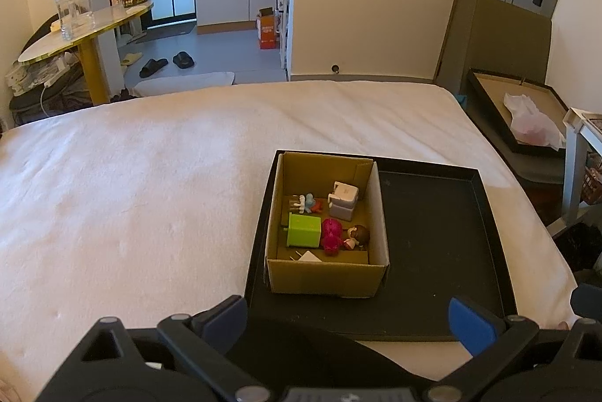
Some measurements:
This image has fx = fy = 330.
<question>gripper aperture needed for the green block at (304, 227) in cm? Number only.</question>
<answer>4.4</answer>
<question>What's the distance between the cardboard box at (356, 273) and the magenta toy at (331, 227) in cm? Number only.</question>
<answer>11.1</answer>
